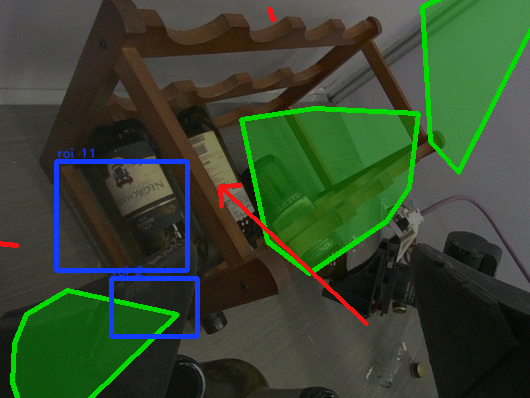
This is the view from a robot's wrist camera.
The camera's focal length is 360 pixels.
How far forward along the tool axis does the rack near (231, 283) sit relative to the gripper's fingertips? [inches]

1.9 in

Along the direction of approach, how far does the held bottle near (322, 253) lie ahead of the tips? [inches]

7.8 in

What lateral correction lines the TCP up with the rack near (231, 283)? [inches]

2.2 in to the left

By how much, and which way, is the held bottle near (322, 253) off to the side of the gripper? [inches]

0.9 in to the right

